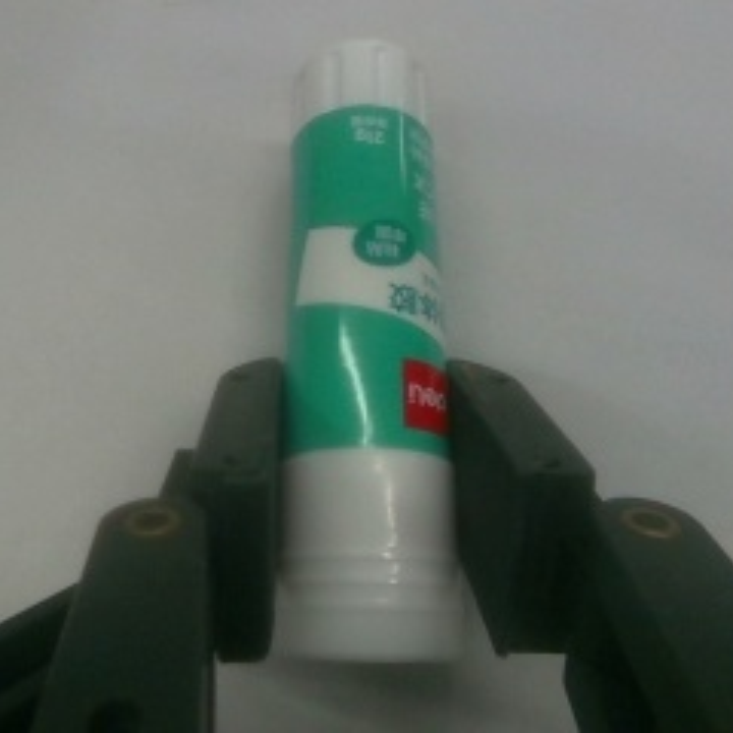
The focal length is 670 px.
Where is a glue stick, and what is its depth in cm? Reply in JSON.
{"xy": [368, 551], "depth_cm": 7.4}
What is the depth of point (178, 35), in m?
0.144
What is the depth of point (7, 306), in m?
0.123
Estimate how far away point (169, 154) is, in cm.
13.4
